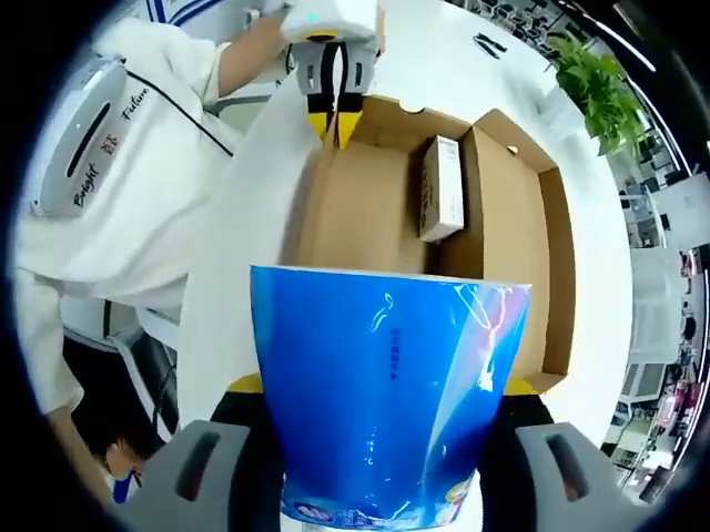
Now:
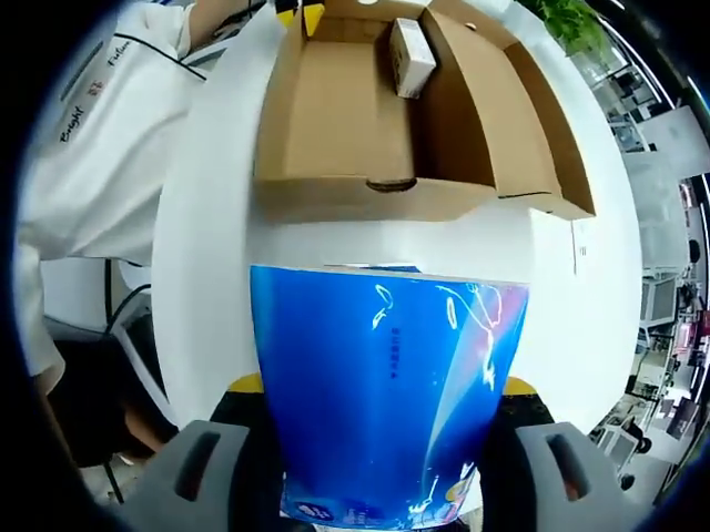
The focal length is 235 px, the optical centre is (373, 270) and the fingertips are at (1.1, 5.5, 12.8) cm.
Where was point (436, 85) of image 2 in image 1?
[457, 247]
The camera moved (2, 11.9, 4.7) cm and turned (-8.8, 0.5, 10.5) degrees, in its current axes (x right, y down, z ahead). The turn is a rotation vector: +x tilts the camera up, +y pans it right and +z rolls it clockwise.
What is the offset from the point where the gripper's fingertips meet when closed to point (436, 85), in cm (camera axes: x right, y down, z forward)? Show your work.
Same point in image 1: (457, 247)
Lens distortion: too large to triangulate
Depth by eye ≈ 18.0 cm
Right of the camera ≈ 6.5 cm
Down from the camera ≈ -19.1 cm
From the fingertips = (right, down, depth) - fingertips = (6.5, -19.1, 18.0) - (1.1, 5.5, 12.8) = (5.4, -24.6, 5.2) cm
Between the fingers? no
